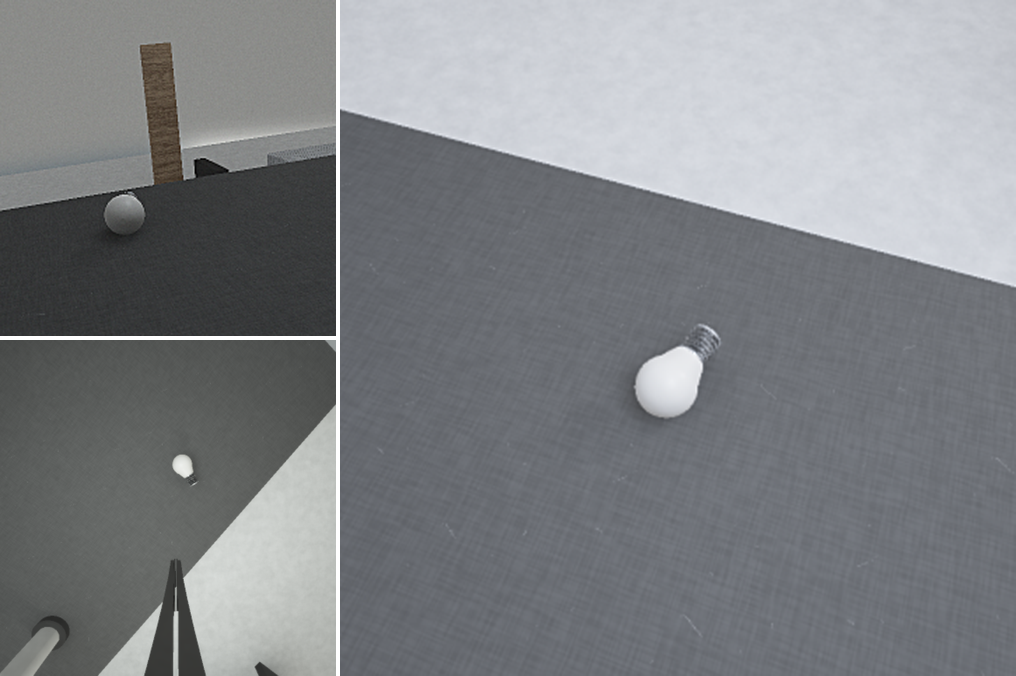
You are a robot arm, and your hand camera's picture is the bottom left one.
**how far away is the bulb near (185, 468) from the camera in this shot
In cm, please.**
39.9 centimeters or so.

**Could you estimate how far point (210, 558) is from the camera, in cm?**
About 130.1 centimeters.

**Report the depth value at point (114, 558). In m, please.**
It's 0.475 meters away.

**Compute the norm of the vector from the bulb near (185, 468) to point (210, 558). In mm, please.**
Around 1061 millimeters.

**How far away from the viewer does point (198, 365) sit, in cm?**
Estimated at 41.3 centimeters.

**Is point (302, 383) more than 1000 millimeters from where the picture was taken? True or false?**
false

